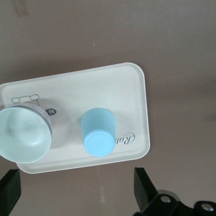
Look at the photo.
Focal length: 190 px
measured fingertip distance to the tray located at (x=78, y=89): 24.1 centimeters
